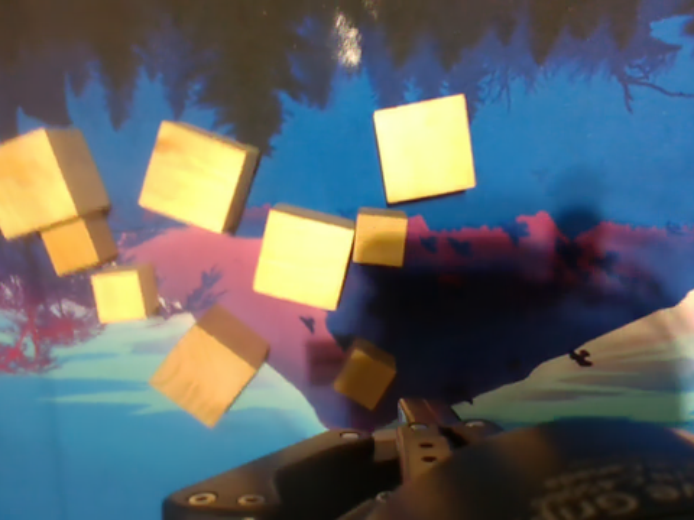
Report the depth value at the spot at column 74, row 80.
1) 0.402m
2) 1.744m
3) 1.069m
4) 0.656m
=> 1)
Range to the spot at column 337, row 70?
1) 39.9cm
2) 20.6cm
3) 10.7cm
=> 1)
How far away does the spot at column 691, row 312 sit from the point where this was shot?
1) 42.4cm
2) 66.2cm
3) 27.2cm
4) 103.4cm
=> 1)
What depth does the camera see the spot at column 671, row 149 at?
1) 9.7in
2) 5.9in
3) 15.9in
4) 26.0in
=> 3)
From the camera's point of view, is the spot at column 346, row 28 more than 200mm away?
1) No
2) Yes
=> 2)
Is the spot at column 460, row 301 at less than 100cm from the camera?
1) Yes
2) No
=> 1)
